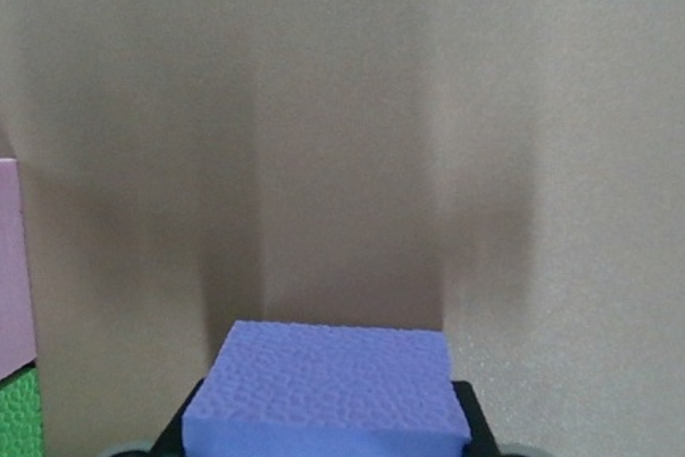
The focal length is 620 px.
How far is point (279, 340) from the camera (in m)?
0.16
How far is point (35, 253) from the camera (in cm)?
18.5
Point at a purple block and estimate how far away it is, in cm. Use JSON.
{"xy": [327, 432], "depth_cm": 12.2}
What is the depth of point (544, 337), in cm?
17.7
